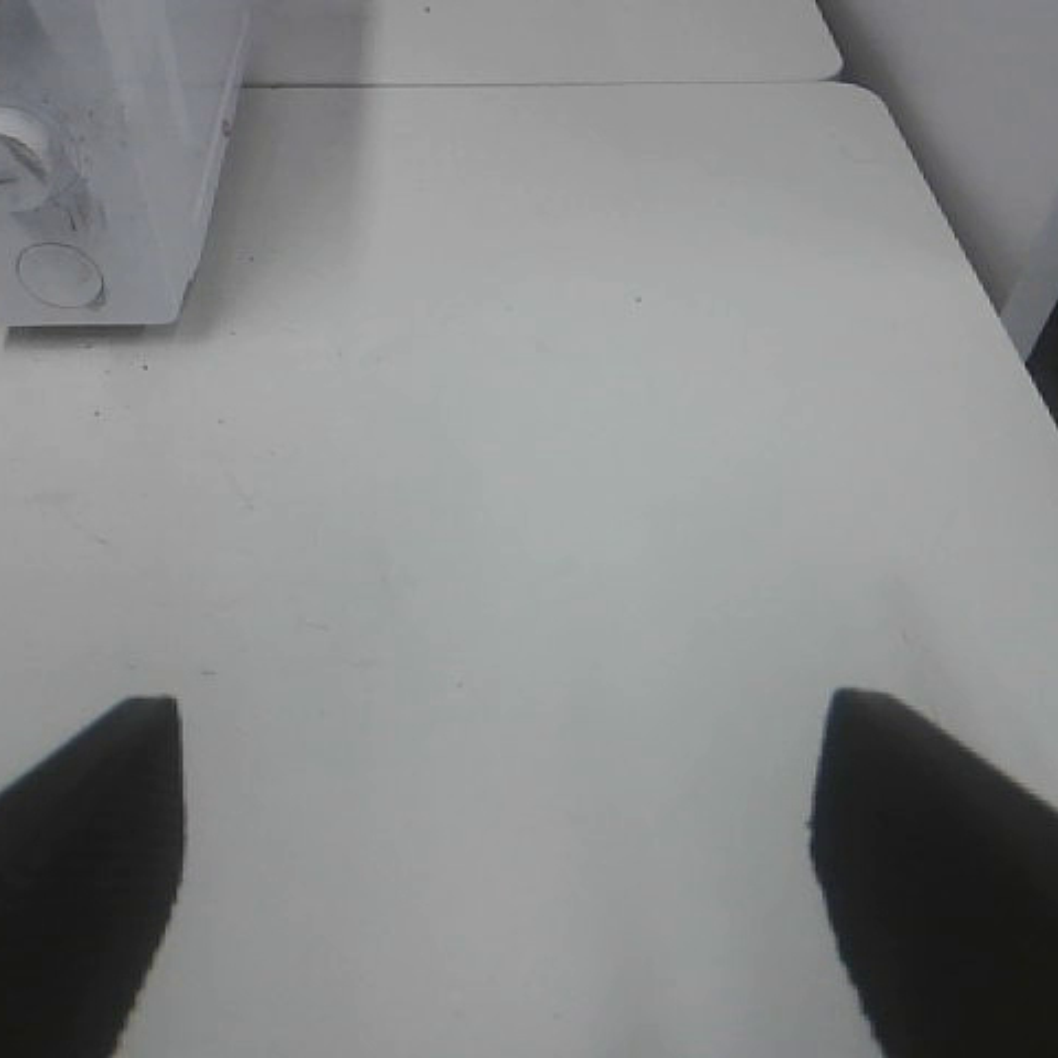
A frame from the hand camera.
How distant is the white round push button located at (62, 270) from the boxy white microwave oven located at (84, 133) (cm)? 7 cm
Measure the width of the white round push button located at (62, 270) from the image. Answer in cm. 4 cm
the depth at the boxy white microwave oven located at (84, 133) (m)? 0.44 m
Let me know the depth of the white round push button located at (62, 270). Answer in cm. 49 cm
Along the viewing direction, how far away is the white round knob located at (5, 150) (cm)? 43 cm
